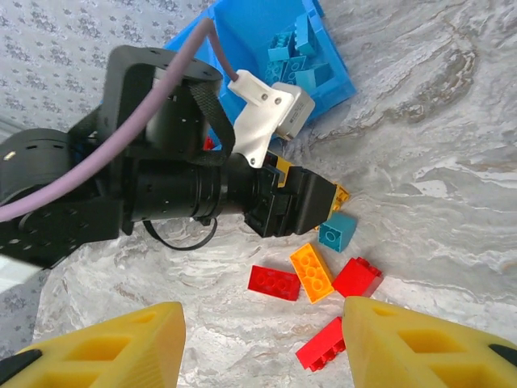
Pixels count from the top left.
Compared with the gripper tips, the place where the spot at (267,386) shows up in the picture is lower.
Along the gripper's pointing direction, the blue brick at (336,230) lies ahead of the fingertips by 23.4 cm.
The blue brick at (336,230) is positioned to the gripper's right.
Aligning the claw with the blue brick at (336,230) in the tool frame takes 8.6 cm to the right and 11.6 cm down.
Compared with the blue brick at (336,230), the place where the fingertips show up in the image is lower.
